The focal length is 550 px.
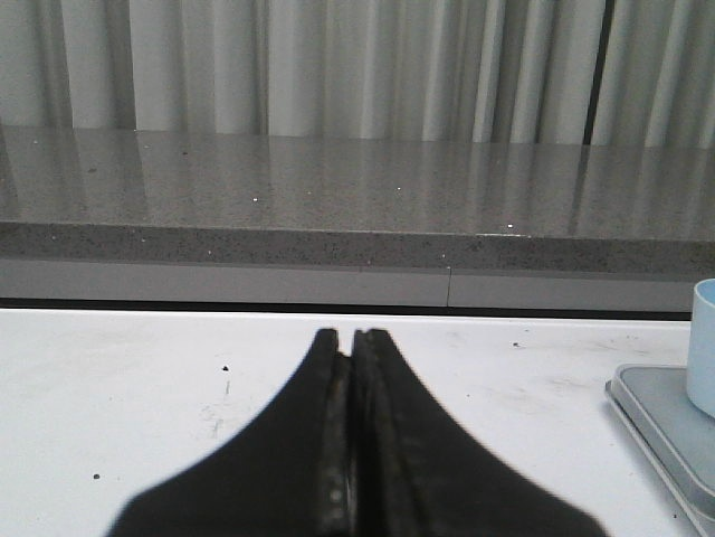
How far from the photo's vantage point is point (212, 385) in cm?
46.5

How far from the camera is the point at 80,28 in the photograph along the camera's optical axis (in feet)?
3.291

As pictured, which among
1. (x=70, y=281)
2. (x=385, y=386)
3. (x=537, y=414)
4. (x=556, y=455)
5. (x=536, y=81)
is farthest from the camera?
(x=536, y=81)

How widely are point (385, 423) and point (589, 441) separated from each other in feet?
1.290

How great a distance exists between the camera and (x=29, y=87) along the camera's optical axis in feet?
3.437

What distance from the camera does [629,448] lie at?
408 mm

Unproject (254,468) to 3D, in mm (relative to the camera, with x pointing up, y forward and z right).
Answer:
(-27, 65, -12)

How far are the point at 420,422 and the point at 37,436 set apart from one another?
41.5 cm

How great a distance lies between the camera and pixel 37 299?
0.597 m

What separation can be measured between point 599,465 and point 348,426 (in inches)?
14.40

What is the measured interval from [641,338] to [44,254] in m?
0.624

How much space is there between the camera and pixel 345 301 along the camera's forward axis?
60.7 cm

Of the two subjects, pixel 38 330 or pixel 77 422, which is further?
pixel 38 330

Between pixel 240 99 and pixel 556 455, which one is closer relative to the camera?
pixel 556 455

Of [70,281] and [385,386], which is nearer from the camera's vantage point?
[385,386]

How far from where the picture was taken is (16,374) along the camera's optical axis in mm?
472

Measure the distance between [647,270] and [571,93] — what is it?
1.787 feet

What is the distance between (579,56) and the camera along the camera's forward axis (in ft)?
3.279

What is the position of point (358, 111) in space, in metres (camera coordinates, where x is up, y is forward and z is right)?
(0.248, 1.029, -0.001)

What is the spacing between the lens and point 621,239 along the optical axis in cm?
57.3

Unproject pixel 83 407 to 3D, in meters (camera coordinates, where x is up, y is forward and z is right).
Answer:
(-0.128, 0.431, -0.214)

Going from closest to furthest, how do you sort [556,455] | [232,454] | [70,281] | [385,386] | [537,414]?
[232,454]
[385,386]
[556,455]
[537,414]
[70,281]

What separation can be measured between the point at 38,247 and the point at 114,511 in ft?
1.103
